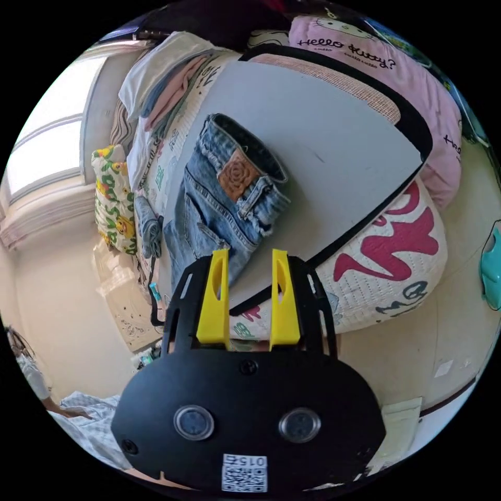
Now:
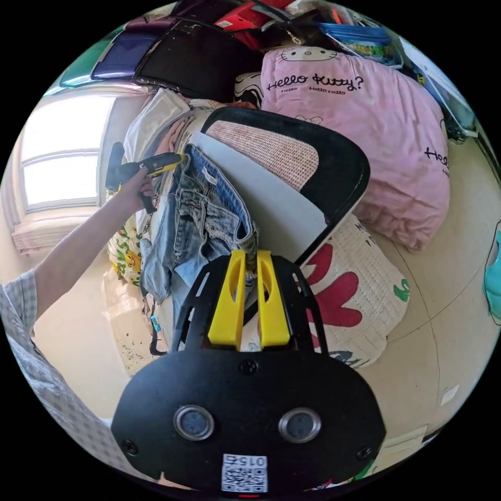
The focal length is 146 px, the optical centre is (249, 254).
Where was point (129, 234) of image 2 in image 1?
[118, 197]
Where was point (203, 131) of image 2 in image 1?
[243, 59]
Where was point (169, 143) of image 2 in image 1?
[184, 79]
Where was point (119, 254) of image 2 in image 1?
[108, 222]
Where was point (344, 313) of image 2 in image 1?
[428, 242]
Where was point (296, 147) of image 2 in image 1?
[377, 94]
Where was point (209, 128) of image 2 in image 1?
[253, 58]
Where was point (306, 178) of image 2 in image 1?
[394, 121]
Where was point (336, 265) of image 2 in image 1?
[421, 199]
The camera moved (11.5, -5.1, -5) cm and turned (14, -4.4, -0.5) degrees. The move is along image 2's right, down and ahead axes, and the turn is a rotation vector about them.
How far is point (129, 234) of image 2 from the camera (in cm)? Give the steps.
Same point in image 1: (118, 197)
Lens distortion: too large to triangulate
Estimated depth ≈ 100.5 cm
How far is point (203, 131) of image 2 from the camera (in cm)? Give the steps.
Same point in image 1: (243, 59)
Lens distortion: too large to triangulate
Estimated depth ≈ 27.2 cm
